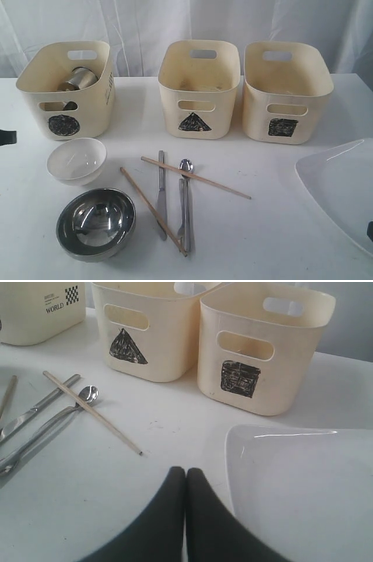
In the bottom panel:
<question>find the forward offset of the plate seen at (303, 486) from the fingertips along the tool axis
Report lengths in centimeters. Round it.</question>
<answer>approximately 18 centimeters</answer>
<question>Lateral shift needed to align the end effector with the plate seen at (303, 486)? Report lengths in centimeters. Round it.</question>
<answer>right 14 centimeters</answer>
